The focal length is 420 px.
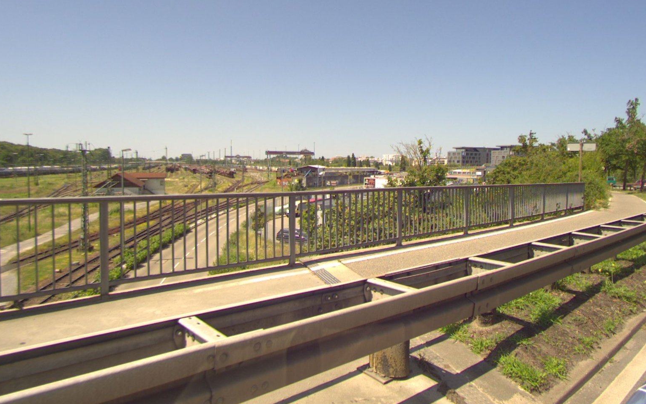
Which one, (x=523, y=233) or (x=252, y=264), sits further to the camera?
(x=252, y=264)

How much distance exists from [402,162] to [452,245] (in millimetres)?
11552

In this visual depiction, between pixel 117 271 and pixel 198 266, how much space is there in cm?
737

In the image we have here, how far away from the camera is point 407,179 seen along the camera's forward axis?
18.5 metres

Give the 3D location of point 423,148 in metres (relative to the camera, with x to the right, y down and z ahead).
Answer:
(4.45, -2.28, 18.62)

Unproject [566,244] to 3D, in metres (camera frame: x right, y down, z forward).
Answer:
(2.60, 0.43, 4.56)

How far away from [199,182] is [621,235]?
66401 mm

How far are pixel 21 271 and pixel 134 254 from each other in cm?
923

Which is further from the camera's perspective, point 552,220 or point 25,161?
point 25,161

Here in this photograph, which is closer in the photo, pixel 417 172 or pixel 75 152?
pixel 417 172

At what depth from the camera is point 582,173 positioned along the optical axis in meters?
18.5

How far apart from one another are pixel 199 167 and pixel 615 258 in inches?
2596

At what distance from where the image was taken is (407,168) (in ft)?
61.7

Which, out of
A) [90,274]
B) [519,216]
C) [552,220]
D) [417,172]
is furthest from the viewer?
[90,274]

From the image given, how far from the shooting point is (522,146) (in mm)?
48085

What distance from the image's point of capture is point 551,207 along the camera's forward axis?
41.7ft

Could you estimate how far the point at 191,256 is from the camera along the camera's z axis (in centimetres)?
4275

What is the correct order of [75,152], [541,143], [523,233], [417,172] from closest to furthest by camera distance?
[523,233]
[417,172]
[75,152]
[541,143]

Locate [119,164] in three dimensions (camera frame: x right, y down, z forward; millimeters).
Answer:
(-18373, -3238, 37480)

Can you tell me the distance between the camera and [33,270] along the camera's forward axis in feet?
121

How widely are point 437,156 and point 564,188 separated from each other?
17.4 feet

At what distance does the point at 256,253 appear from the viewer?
131ft

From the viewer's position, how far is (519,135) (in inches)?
1912
